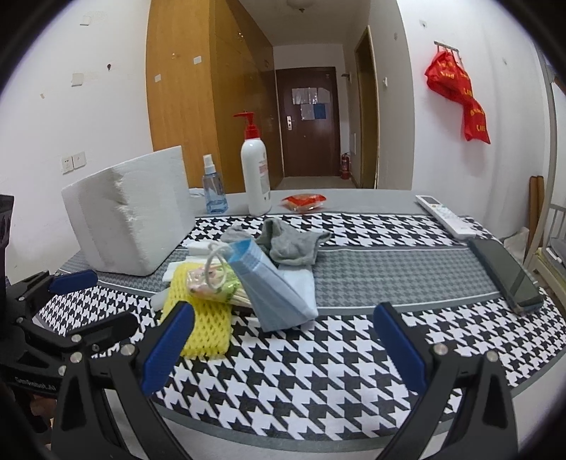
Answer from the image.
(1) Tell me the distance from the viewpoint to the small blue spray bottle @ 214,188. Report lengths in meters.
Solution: ~0.413 m
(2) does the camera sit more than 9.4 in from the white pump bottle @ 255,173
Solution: Yes
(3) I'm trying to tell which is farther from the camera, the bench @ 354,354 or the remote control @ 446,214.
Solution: The remote control
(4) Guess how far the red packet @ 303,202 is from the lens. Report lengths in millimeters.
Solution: ~388 mm
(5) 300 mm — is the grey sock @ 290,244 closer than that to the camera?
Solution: Yes
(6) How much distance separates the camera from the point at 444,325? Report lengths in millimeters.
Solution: ~147 mm
